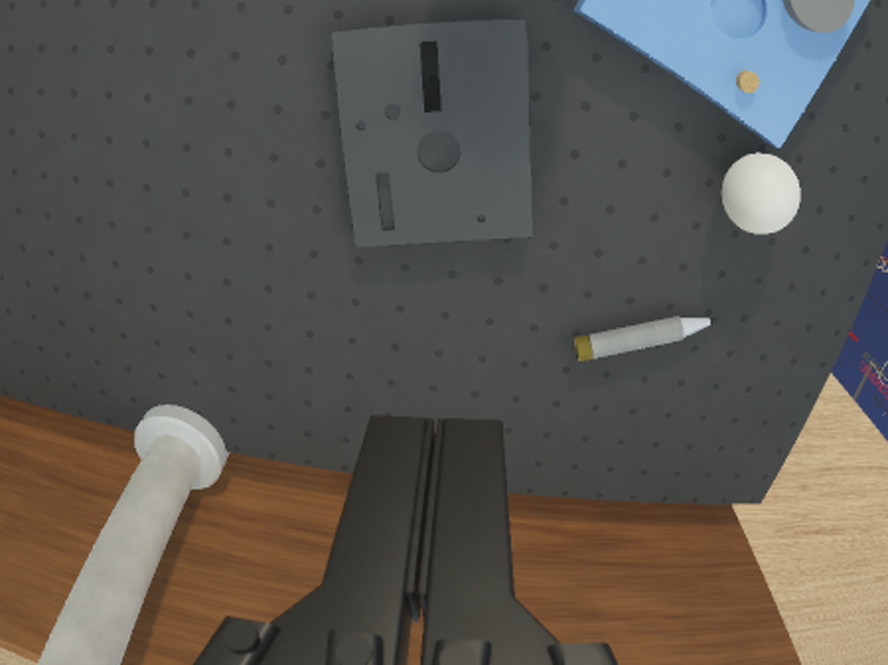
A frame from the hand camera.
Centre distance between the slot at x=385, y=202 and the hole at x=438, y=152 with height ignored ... 0.049 meters
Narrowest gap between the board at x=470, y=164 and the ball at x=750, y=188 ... 0.133 meters
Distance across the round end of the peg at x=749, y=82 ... 0.015 meters
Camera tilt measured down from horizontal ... 60°
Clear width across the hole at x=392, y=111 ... 0.011 meters
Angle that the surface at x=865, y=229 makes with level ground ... 0°
